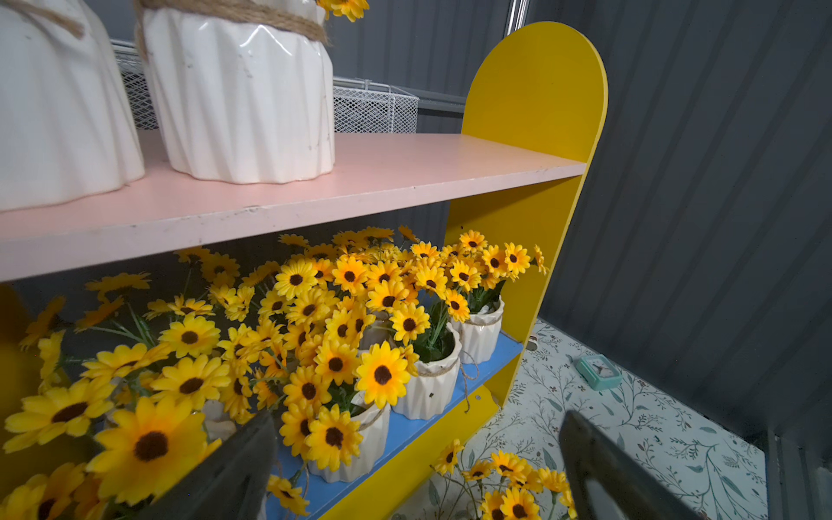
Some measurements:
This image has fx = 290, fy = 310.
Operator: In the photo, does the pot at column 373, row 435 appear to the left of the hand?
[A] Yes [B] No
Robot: A
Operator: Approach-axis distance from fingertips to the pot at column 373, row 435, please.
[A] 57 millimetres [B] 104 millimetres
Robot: B
